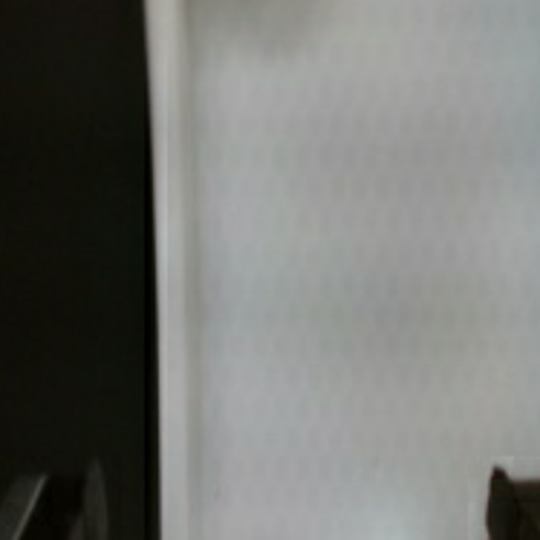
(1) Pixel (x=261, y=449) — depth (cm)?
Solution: 15.0
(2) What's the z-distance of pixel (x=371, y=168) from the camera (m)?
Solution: 0.143
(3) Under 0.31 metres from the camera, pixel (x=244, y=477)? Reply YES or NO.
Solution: YES
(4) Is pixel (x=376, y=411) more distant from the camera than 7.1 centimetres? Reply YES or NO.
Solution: YES
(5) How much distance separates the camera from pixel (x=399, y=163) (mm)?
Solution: 143
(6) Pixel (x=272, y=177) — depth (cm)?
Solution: 14.2
